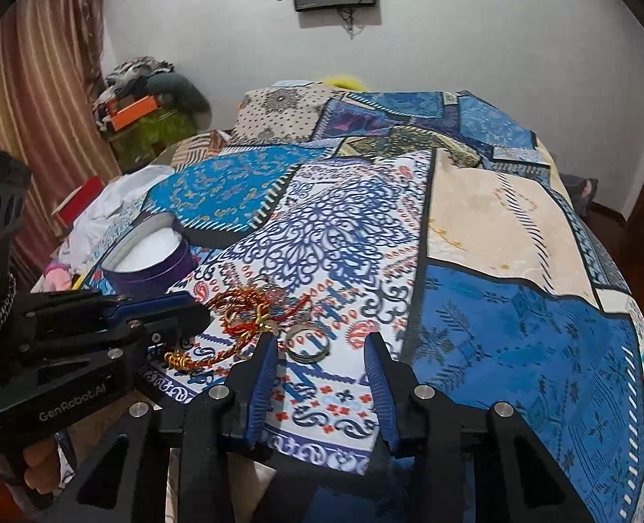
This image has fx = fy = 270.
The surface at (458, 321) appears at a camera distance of 12.5 centimetres.
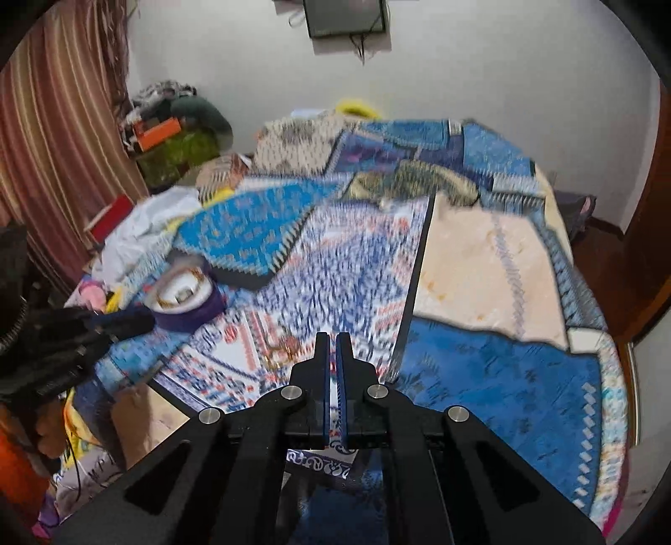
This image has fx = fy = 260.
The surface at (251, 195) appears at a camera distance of 42.9 centimetres.
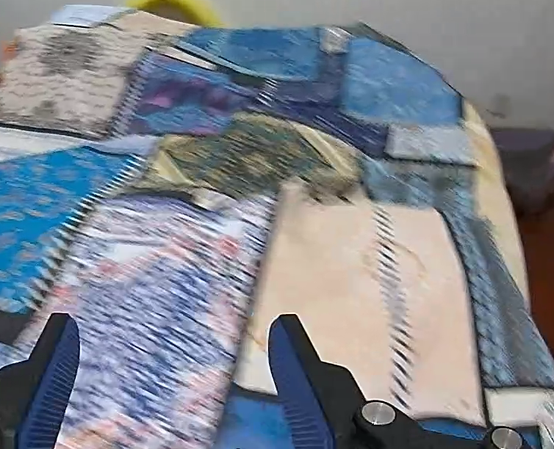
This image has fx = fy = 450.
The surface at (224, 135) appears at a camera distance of 52.3 centimetres.
